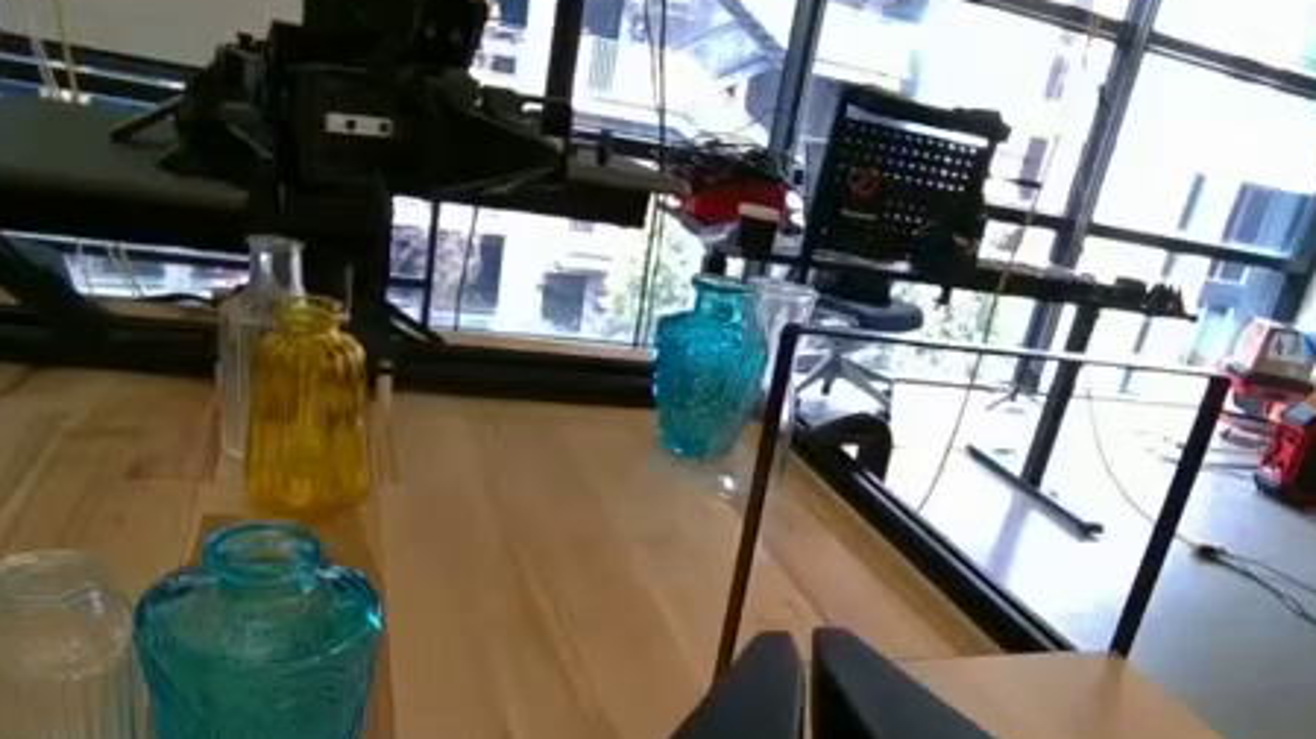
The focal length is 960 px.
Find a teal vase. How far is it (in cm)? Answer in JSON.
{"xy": [710, 341], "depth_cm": 66.5}
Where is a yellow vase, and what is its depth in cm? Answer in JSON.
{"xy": [306, 438], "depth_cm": 49.6}
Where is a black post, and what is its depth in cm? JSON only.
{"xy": [1159, 532], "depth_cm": 42.3}
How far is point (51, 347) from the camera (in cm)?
63.2
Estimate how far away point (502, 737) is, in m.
0.376
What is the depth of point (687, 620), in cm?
48.9
